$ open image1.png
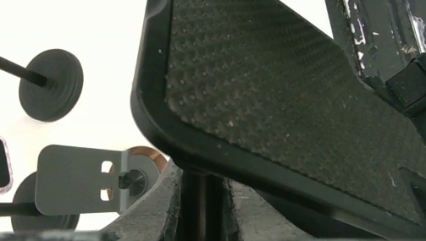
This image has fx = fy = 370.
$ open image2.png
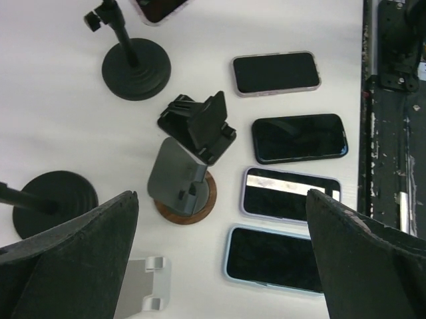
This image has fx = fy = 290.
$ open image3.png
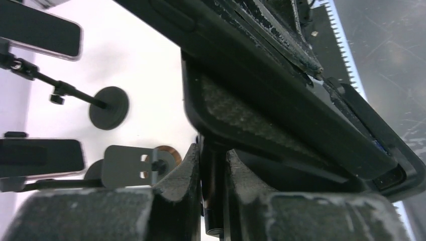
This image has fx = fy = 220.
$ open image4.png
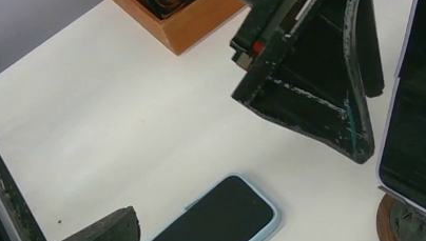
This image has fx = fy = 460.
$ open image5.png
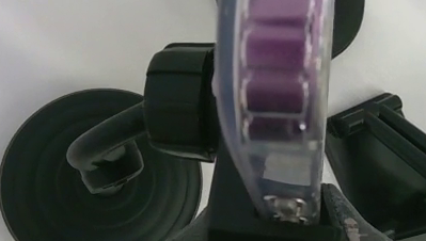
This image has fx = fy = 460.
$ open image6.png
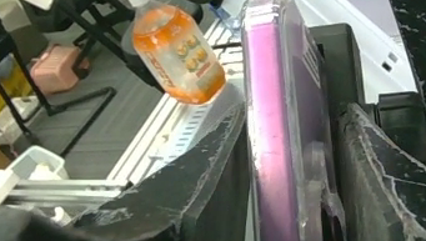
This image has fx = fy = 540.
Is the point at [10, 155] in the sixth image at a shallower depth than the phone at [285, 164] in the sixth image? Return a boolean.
False

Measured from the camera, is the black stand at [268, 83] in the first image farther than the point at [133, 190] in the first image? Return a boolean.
False

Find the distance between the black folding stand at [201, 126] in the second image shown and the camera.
380 mm

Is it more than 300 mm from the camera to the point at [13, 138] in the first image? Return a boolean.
True

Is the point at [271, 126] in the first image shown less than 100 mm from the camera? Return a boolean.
True

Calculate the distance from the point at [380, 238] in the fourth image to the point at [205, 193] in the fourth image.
169 mm

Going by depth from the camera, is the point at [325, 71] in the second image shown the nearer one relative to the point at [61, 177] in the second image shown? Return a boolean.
False

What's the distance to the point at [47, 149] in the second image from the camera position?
447 mm

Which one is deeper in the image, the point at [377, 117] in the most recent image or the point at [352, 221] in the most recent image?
The point at [377, 117] in the most recent image

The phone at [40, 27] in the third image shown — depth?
313 mm

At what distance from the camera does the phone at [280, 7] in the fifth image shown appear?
67 mm

